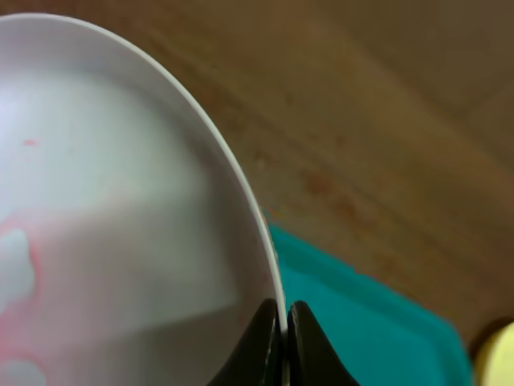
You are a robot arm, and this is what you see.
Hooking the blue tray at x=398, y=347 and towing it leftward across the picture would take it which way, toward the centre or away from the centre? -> toward the centre
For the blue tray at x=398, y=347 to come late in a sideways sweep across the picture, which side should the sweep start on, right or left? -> left
